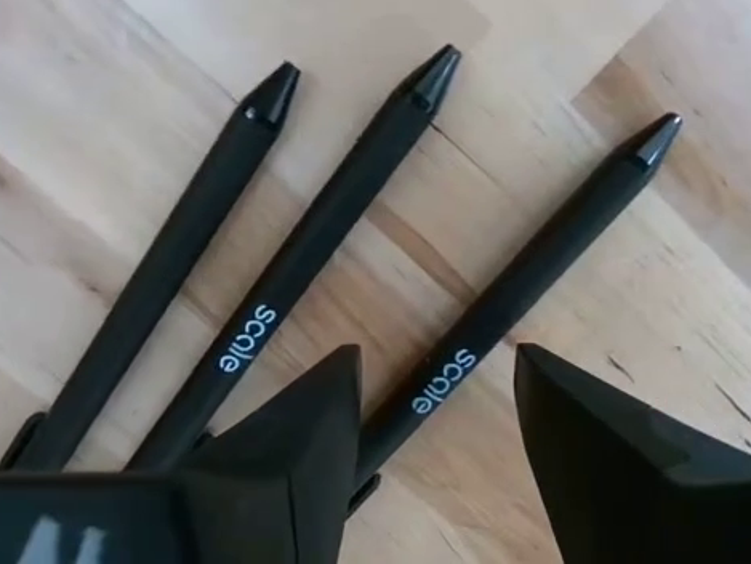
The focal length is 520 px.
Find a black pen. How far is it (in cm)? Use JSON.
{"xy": [42, 449], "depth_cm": 12.7}
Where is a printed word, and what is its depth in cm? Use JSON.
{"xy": [444, 382], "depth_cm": 11.9}
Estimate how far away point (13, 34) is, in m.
0.106
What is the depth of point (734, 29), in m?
0.104
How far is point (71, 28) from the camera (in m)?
0.105
